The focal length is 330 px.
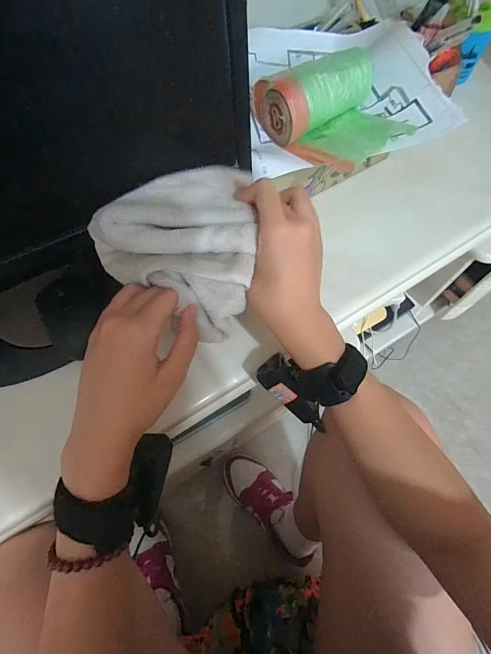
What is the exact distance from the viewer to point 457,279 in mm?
755

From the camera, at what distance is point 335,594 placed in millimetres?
385

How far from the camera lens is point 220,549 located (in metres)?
0.71

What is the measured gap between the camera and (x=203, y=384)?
347mm

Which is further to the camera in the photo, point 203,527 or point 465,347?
point 465,347

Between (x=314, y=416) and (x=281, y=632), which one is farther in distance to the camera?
(x=281, y=632)

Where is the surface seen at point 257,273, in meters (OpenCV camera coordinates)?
(0.010, -0.045, 0.277)

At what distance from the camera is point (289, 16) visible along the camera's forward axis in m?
0.43

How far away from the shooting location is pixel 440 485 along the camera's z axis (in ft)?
0.84

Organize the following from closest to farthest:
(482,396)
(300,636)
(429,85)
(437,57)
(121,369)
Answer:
(121,369), (429,85), (300,636), (437,57), (482,396)

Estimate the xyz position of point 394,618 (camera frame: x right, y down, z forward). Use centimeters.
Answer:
(14.7, 28.8, 32.8)

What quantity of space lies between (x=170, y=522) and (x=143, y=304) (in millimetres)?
621

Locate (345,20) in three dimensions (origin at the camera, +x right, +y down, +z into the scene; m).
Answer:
(0.137, -0.420, 0.454)

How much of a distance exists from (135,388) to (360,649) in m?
0.38

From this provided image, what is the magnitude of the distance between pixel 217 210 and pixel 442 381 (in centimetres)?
86.6

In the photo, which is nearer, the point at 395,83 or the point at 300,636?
the point at 395,83

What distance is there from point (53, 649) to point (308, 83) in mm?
518

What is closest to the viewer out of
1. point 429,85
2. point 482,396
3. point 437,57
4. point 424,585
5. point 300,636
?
point 424,585

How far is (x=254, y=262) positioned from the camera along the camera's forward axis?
0.28 metres

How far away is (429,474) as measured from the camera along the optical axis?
259 mm

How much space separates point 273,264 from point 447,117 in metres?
0.30

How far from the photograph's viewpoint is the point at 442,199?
1.586ft
